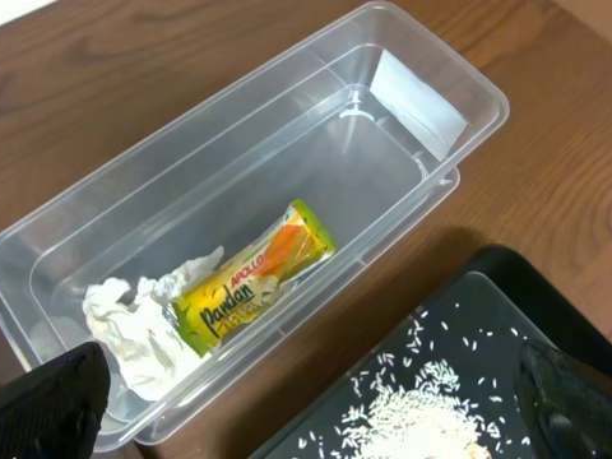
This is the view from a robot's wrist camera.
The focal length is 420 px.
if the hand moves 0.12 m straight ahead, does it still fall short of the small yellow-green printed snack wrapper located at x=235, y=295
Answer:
yes
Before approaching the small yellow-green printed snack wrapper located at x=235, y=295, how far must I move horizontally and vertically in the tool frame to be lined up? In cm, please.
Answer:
left: 5.1 cm, down: 9.8 cm
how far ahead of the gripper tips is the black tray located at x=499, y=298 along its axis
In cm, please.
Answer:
~20.2 cm
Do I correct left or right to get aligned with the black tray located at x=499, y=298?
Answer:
right
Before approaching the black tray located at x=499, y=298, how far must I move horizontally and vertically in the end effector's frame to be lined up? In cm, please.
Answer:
right: 15.3 cm, down: 11.5 cm
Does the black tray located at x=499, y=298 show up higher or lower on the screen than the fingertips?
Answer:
higher
